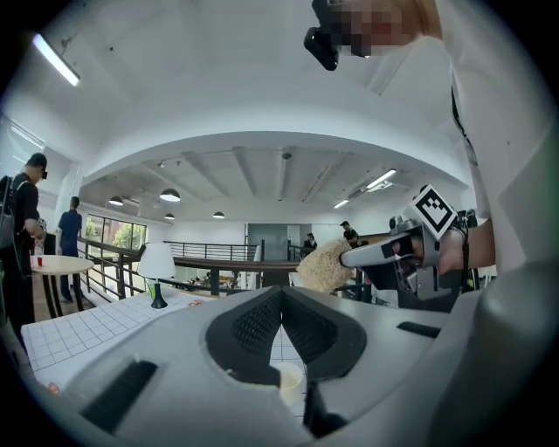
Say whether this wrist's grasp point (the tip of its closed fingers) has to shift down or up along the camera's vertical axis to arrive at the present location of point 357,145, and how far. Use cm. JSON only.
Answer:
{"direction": "up", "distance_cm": 89.4}

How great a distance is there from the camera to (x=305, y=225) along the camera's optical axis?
6.461m

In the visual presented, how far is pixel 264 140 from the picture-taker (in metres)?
1.225

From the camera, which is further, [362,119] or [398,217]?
[362,119]

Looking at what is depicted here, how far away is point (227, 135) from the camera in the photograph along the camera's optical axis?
1.113m

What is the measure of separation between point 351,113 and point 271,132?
40.20 inches

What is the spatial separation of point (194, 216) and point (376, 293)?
24.010 feet

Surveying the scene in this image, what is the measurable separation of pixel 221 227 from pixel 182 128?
18.265 feet

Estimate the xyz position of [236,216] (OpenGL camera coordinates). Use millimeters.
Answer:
(-2180, 237, -6288)

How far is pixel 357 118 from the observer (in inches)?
46.56

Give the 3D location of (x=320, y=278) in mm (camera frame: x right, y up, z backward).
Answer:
(58, -83, -181)

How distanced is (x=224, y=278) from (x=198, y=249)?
2.111m

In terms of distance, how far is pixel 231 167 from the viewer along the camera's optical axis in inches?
163.92

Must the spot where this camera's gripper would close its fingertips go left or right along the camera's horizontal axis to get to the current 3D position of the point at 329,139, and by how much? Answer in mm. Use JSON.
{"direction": "right", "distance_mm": 493}

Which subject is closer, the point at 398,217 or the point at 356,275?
the point at 398,217

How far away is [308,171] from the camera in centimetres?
432.9

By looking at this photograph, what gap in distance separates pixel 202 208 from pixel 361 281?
7.000 m

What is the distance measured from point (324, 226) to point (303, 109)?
5.793 meters

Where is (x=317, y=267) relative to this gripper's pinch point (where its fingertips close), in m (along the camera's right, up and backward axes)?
(0.047, -0.015, -0.076)

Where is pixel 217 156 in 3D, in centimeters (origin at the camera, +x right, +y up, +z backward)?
(-189.7, 197.5, -353.8)

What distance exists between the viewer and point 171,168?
348.6cm

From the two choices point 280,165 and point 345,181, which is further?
point 345,181

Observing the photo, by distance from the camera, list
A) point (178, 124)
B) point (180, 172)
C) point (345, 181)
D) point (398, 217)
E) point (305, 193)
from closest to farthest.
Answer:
1. point (398, 217)
2. point (178, 124)
3. point (180, 172)
4. point (345, 181)
5. point (305, 193)

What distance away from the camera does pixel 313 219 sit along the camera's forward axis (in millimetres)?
6527

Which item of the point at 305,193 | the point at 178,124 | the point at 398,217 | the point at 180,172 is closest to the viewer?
the point at 398,217

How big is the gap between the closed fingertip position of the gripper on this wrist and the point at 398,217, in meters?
0.226

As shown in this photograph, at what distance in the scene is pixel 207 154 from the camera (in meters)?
3.346
